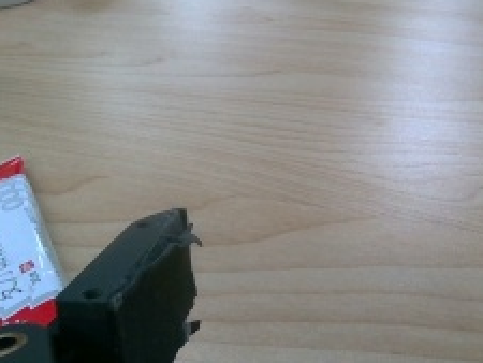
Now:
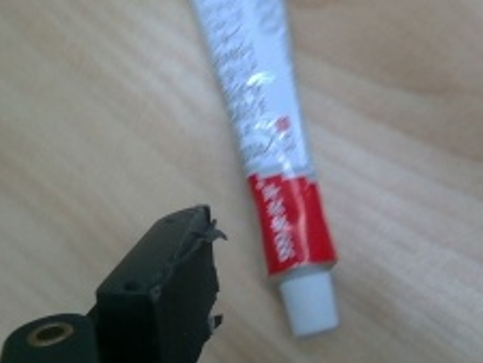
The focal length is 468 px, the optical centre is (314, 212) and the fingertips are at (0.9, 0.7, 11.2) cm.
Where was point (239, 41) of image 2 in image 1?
out of view
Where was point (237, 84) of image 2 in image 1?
out of view
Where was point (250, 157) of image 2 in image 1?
out of view
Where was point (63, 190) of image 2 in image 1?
out of view
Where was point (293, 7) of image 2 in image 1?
[46, 195]
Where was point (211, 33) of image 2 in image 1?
out of view
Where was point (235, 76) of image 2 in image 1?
out of view
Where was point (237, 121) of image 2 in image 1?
out of view
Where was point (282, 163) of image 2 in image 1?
[29, 296]
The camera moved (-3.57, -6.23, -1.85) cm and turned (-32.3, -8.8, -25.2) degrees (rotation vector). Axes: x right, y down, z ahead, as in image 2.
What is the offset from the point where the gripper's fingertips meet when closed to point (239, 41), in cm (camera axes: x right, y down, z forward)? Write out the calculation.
Match in image 1: out of view, so can't triangulate
Depth by eye ≈ 14.9 cm
Right of the camera = (x - centre x) × depth / focal length = (239 - 314) × 14.9 / 468 = -2.4 cm
Down from the camera = (y - centre y) × depth / focal length = (41 - 212) × 14.9 / 468 = -5.4 cm
Offset = (right, down, depth) - fingertips = (-2.4, -5.4, 14.9) - (0.9, 0.7, 11.2) = (-3.3, -6.1, 3.7) cm
Would closing now pinch that exact spot? no
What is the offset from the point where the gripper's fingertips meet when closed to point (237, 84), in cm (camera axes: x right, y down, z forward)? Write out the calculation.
Match in image 1: out of view, so can't triangulate
Depth by eye ≈ 14.6 cm
Right of the camera = (x - centre x) × depth / focal length = (237 - 314) × 14.6 / 468 = -2.4 cm
Down from the camera = (y - centre y) × depth / focal length = (84 - 212) × 14.6 / 468 = -4.0 cm
Offset = (right, down, depth) - fingertips = (-2.4, -4.0, 14.6) - (0.9, 0.7, 11.2) = (-3.3, -4.7, 3.4) cm
Would closing now pinch that exact spot? no
